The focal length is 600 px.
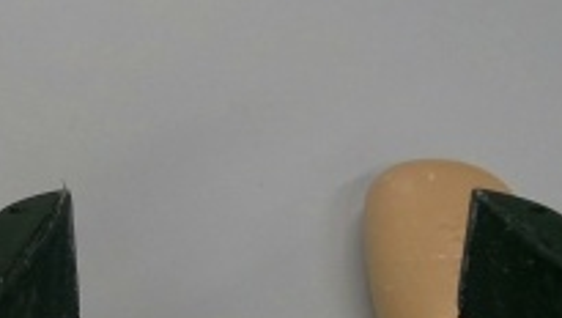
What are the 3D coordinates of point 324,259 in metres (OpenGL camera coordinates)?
(0.015, -0.035, -0.210)

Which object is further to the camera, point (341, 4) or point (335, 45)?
point (341, 4)

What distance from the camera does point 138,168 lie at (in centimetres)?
22.6

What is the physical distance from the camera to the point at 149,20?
0.29 meters

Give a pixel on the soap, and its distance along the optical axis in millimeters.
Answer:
(429, 278), 184 millimeters

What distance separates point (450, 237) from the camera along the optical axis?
19.5 cm

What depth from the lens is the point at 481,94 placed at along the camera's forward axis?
0.28 meters

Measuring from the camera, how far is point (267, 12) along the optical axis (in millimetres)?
301

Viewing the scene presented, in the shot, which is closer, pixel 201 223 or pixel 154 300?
pixel 154 300

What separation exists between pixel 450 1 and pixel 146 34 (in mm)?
157

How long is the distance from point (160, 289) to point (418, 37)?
18.1 cm

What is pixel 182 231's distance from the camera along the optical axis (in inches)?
8.26

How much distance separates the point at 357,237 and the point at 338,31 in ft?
0.39

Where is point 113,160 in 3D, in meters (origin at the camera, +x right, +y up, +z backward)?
(-0.066, -0.001, -0.227)

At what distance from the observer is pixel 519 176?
0.25 metres

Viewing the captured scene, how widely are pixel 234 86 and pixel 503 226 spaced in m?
0.18

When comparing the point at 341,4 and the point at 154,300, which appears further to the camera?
the point at 341,4

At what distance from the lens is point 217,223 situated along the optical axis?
0.702 ft
